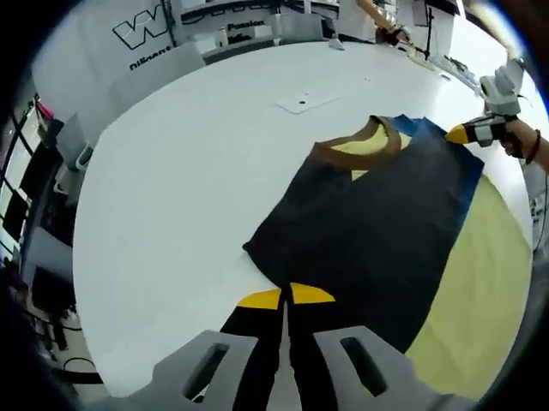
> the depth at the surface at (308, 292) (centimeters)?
Approx. 9.4 centimeters.
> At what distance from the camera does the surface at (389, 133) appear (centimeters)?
Approx. 19.2 centimeters.
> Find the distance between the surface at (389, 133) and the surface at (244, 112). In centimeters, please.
Approx. 21.3 centimeters.
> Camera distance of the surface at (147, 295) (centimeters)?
Approx. 12.3 centimeters.
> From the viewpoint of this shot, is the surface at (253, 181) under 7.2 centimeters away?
No.
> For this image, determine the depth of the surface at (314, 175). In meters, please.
Approx. 0.165 meters.
